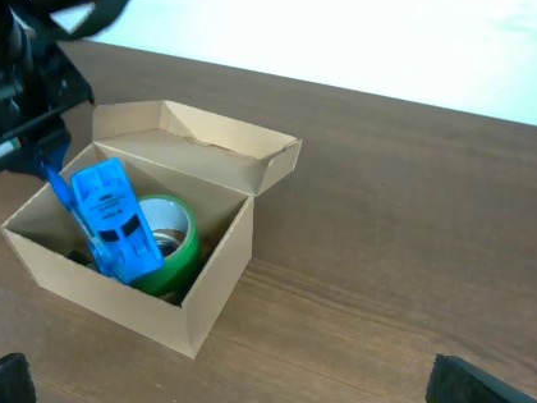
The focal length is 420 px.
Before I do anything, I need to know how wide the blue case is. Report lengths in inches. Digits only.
1.8
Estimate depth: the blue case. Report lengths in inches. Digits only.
15.5
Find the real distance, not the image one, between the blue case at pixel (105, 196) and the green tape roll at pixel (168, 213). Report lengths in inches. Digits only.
2.6
